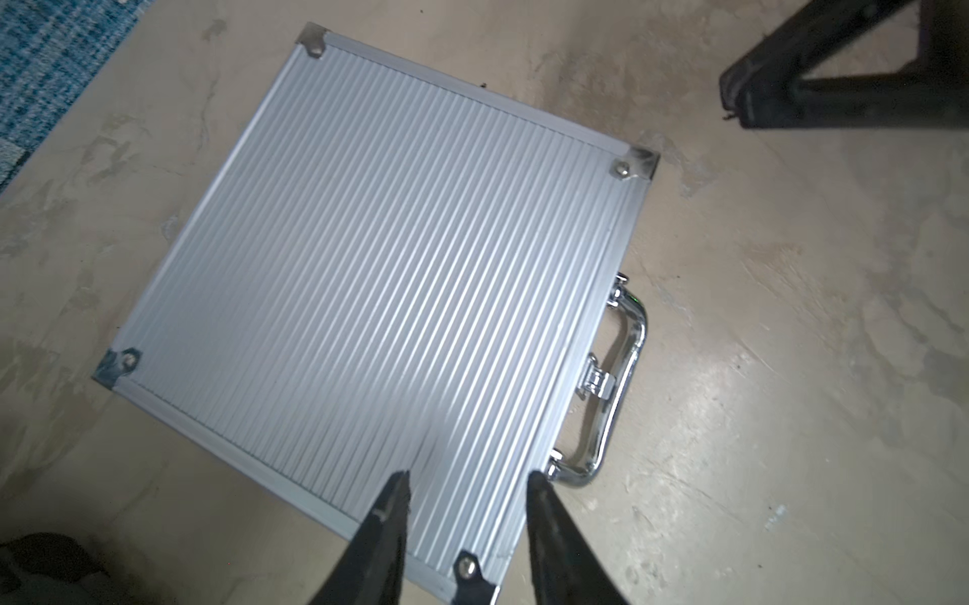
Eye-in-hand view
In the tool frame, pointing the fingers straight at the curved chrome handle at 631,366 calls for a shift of 9.7 centimetres to the right and 4.0 centimetres down.
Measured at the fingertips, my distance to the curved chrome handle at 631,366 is 14.5 centimetres.
